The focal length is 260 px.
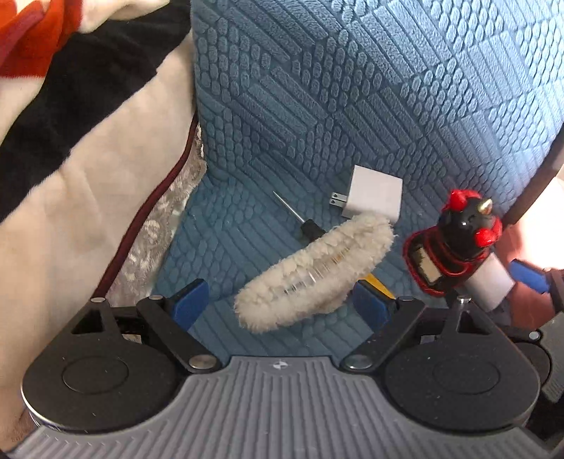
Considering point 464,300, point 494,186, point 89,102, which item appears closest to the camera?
point 464,300

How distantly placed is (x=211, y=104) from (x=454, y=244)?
24.3 cm

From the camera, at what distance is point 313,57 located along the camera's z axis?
170mm

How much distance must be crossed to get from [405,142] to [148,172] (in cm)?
20.8

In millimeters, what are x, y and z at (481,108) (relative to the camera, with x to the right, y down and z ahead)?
(169, -96, 159)

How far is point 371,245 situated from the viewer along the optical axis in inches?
6.42

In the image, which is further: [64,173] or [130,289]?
[130,289]

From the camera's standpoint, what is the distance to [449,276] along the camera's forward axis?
19.9cm

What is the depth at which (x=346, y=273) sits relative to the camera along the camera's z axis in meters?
0.16

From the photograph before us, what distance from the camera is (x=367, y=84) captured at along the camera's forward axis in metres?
0.17

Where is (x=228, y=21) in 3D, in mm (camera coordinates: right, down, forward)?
(-41, -156, 158)

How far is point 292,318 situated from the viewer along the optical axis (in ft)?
0.50

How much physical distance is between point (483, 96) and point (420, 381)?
221 millimetres

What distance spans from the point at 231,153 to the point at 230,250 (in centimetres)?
9.2

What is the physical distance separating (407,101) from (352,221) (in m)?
0.11

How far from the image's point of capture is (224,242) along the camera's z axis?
0.23 metres

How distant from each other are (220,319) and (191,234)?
3.22 inches

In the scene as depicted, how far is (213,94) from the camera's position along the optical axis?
0.21m

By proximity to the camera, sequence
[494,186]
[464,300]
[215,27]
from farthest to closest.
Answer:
1. [494,186]
2. [215,27]
3. [464,300]

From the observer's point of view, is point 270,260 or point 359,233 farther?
point 270,260

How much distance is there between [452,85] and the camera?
15.5cm

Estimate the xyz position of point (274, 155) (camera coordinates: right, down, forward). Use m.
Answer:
(-0.006, -0.060, 0.233)
